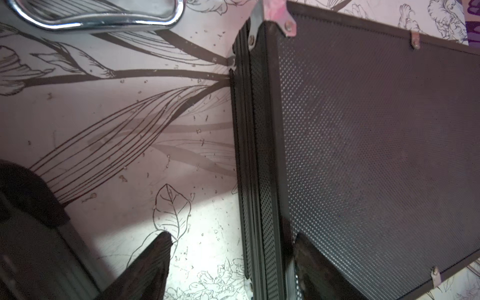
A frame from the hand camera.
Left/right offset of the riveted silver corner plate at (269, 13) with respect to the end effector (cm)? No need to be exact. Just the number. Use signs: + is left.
-2

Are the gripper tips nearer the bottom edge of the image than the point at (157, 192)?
Yes.

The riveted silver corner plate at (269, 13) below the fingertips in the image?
No.

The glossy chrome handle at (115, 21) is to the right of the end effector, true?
No.

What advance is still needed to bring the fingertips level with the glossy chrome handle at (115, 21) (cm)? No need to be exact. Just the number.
8

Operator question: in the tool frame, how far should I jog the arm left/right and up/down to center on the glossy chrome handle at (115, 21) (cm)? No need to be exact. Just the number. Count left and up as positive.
8, 11

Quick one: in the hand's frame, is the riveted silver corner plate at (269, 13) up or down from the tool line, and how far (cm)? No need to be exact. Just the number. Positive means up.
11

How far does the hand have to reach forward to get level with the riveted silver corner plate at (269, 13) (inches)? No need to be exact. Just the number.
2

